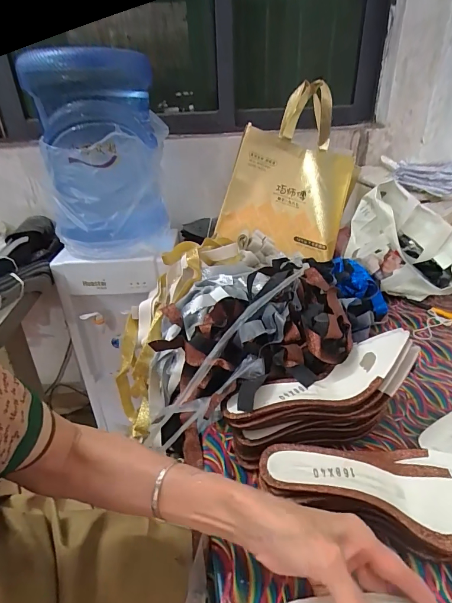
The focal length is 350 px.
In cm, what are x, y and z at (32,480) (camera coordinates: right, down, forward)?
(-19.5, 18.0, 35.6)

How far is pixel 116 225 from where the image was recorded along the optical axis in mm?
801

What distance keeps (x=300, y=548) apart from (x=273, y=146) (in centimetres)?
94.0

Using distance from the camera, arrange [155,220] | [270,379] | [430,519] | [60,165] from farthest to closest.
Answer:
[155,220]
[60,165]
[270,379]
[430,519]

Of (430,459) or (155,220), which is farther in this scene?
(155,220)

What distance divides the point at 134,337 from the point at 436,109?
1162 millimetres

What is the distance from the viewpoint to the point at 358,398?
0.43 meters

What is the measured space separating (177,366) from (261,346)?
18.7cm

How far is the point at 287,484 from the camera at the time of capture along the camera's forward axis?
36.6 cm

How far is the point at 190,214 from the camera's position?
1428mm

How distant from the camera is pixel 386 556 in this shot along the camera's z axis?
293 mm

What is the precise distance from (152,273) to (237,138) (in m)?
0.54

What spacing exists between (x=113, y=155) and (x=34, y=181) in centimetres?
49.2

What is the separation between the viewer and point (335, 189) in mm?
903

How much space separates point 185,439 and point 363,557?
277 millimetres

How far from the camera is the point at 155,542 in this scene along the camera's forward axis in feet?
1.51

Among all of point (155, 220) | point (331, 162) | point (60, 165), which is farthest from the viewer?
point (331, 162)

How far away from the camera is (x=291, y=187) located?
3.188ft

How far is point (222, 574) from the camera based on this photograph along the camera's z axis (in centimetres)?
34.9

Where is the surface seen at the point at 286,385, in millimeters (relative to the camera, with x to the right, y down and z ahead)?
(77, 107, 453)

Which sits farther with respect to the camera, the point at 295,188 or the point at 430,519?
the point at 295,188

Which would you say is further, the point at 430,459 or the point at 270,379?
the point at 270,379

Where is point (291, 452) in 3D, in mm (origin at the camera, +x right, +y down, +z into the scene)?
(73, 168, 393)
